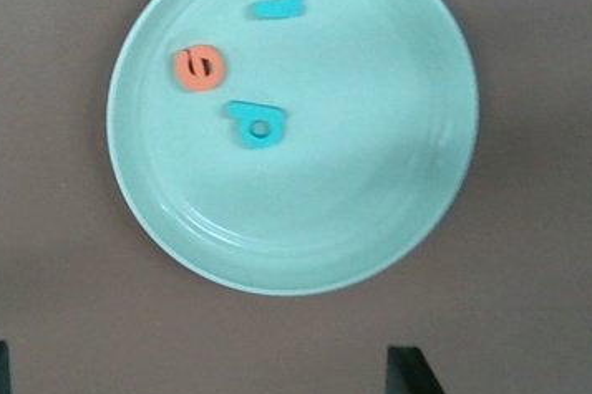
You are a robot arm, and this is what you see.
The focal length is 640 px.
Is the green plate located at (375, 224) leftward or rightward of the gripper? To grasp the green plate located at (375, 224), the jaws have to slide right.
Along the approach axis, how far is the green plate located at (375, 224) ahead of the jaws? The approach-axis offset between the TCP and the green plate located at (375, 224) is 0.209 metres.
